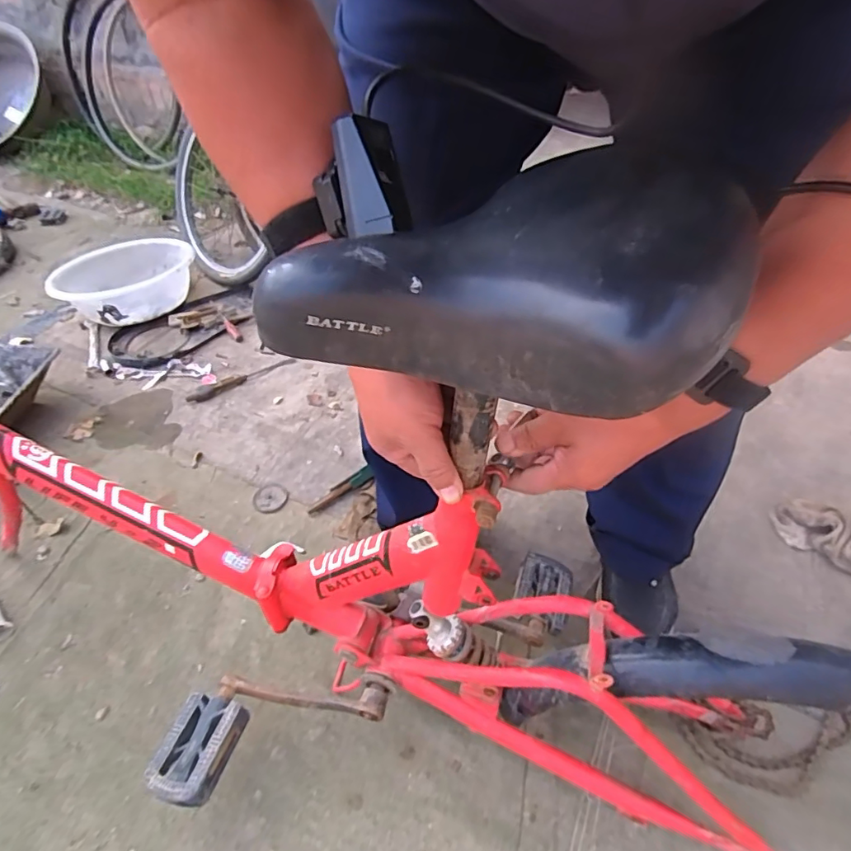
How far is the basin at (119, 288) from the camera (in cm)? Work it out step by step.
Edges: (44, 291), (194, 259)
Real size ≈ 39.3 cm
Size in the image = √((194 - 44)² + (291 - 259)²) = 153 px
Focal length ≈ 520 px
Depth = focal length · real size / size in the image = 520 · 39.3 / 153 = 133.6 cm
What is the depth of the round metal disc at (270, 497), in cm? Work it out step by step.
Edges: (252, 499), (288, 499)
Real size ≈ 6.3 cm
Size in the image = 288 - 252 = 36 px
Depth = focal length · real size / size in the image = 520 · 6.3 / 36 = 91.0 cm
